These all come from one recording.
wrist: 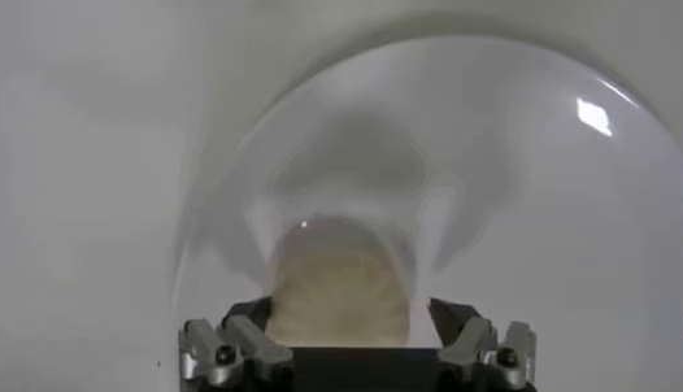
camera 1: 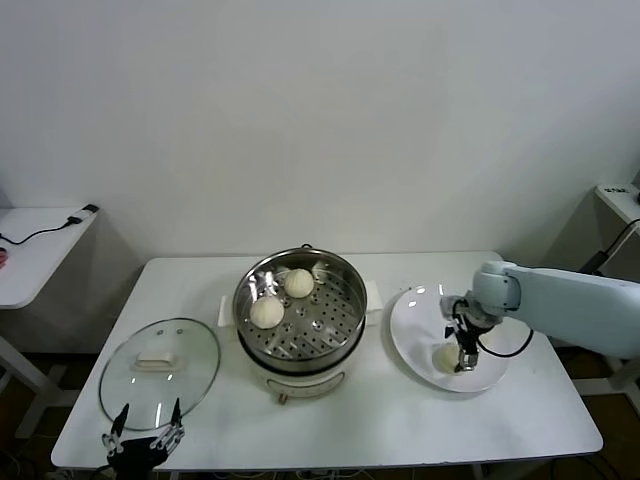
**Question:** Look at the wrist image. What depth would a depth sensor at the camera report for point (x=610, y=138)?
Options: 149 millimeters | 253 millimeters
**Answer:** 253 millimeters

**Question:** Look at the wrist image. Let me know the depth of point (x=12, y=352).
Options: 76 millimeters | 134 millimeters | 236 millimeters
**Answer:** 236 millimeters

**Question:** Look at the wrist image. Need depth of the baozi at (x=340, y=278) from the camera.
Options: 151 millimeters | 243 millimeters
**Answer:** 243 millimeters

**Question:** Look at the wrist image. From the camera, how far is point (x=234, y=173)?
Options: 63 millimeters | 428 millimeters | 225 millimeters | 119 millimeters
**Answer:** 225 millimeters

